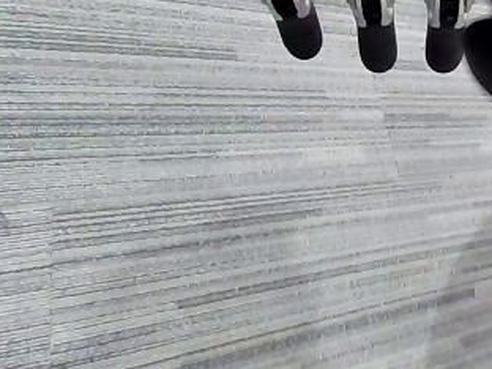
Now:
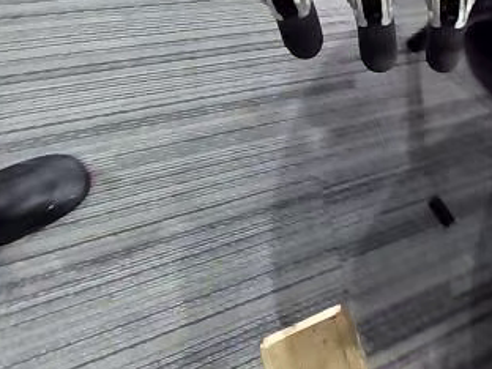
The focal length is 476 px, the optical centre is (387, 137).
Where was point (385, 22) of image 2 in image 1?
on the gripper
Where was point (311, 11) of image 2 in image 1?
on the gripper
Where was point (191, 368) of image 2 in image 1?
out of view
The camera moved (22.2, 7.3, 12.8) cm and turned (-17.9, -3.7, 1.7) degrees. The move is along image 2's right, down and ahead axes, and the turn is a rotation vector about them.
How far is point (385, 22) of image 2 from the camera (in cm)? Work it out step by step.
In image 1: it moves with the camera, so can't triangulate
Depth by eye ≈ 19.2 cm
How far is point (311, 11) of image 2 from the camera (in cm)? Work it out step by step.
In image 1: it moves with the camera, so can't triangulate
Depth by eye ≈ 16.4 cm
